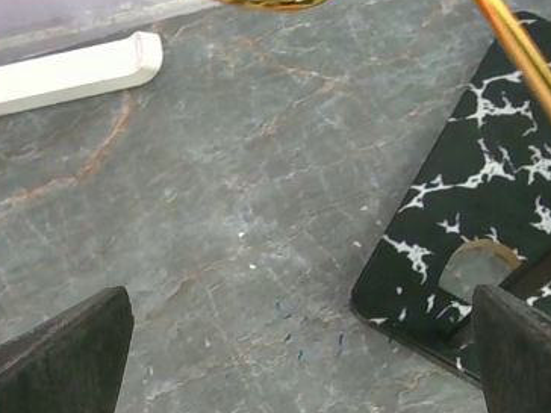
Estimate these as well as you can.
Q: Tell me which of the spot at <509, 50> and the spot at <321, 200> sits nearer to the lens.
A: The spot at <509, 50>
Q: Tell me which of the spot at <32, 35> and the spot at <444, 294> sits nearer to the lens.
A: The spot at <444, 294>
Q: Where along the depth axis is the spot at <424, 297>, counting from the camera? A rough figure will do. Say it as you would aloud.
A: Thirty-six centimetres
